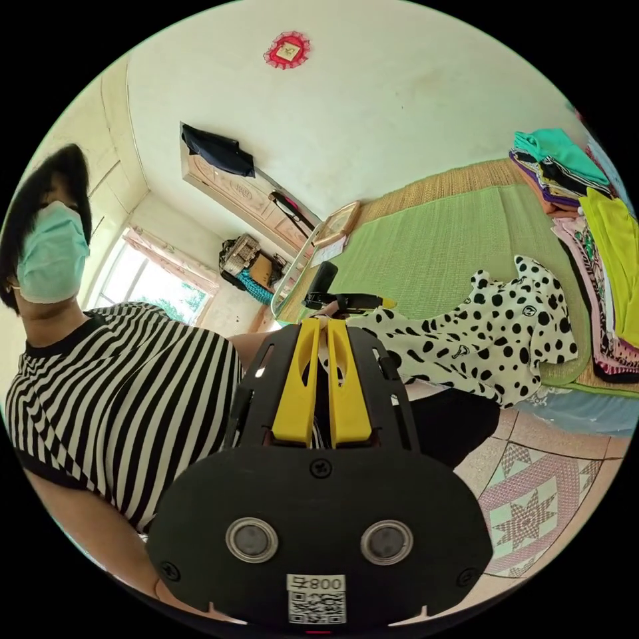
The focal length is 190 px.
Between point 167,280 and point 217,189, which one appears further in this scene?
point 167,280

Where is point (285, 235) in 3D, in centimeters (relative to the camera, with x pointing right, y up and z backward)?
(-53.4, 133.6, -265.9)

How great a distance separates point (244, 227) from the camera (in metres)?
2.714

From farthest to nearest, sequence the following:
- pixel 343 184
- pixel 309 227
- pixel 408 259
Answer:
pixel 309 227, pixel 343 184, pixel 408 259

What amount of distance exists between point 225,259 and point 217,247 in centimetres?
100.3

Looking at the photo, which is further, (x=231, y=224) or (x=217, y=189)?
(x=231, y=224)

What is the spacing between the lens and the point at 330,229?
1496mm

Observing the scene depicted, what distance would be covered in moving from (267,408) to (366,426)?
0.124 feet

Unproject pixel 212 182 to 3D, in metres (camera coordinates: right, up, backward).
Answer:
(-1.527, 1.978, -1.904)

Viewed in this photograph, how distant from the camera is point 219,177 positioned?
5.817ft

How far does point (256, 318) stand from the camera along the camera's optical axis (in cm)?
409.6

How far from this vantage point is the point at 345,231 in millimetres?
1315

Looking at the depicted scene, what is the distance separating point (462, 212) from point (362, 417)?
992mm

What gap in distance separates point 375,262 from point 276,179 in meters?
1.440

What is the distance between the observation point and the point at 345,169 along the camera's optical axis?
45.14 inches

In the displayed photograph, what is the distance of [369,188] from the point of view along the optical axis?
123.3cm

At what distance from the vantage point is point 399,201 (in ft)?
3.389

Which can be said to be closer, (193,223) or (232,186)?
(232,186)

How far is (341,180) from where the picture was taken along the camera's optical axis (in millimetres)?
1263

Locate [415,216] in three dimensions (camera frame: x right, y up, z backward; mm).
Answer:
(521, 582, -849)

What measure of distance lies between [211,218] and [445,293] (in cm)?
384.3

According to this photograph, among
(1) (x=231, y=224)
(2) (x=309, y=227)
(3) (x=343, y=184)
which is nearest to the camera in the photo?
(3) (x=343, y=184)

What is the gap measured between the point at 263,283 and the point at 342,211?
2.191m
